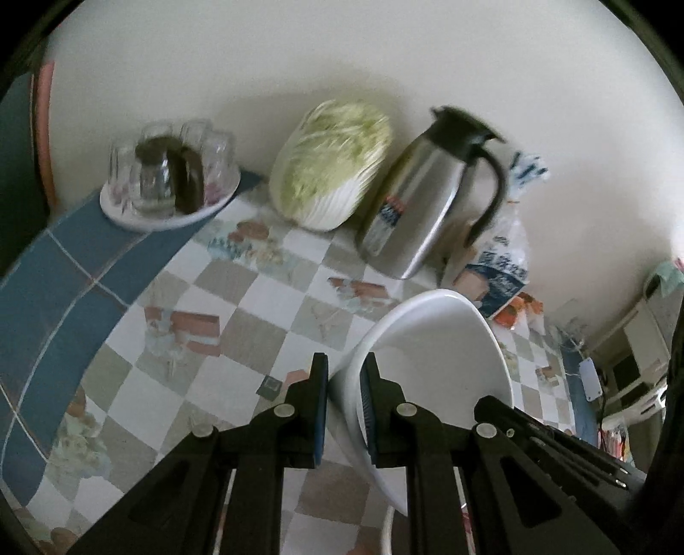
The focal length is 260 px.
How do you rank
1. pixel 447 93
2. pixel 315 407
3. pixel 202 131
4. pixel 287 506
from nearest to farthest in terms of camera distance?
pixel 315 407
pixel 287 506
pixel 447 93
pixel 202 131

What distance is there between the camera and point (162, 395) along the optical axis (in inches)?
7.55

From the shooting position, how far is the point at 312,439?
0.07m

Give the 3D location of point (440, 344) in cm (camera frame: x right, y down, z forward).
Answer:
(6.0, 3.1, 15.0)

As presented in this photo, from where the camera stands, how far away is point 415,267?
41.1 cm

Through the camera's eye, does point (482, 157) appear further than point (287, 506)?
Yes

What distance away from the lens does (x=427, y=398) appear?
16.7 cm

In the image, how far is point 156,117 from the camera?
39.0cm

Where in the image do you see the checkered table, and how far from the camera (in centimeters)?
(240, 278), 31.0 centimeters

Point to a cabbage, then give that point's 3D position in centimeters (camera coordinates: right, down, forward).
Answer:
(334, 167), at (-0.9, -16.0, 30.5)

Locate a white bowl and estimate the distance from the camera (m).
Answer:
(432,366), 0.161 m

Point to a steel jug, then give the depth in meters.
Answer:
(423, 205), 0.332 meters

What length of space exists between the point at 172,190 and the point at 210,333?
0.745 feet

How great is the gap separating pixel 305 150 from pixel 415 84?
0.727 ft

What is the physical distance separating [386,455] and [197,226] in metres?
0.38

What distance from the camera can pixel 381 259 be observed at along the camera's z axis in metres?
0.40

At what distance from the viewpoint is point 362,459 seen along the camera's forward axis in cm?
7.6

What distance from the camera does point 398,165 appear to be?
1.069ft

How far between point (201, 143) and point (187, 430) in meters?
0.42

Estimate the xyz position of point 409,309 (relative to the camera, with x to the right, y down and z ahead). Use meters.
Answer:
(0.031, 0.007, 0.115)

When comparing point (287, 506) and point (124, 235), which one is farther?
point (124, 235)
